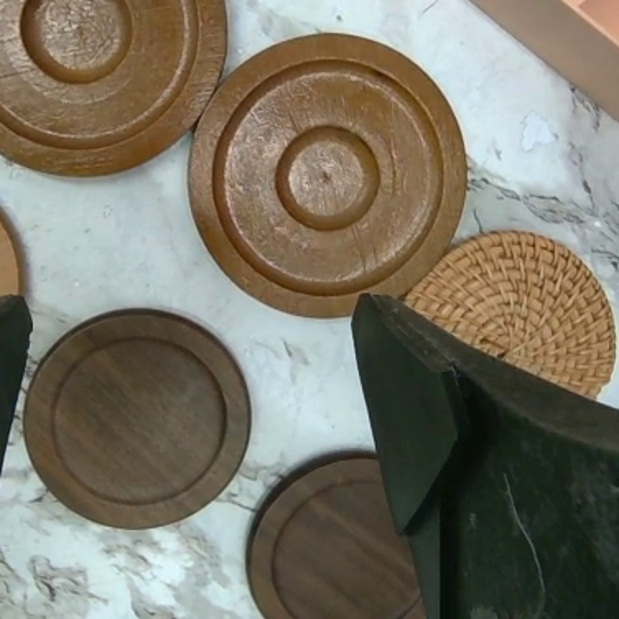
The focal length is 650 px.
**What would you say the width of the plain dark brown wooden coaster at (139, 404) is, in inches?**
Around 3.5 in

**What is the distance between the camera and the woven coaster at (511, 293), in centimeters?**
Around 26.5 cm

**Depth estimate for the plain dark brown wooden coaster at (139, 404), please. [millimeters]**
Around 256 mm

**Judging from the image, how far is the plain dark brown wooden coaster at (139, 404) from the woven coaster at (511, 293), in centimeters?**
Around 15.8 cm

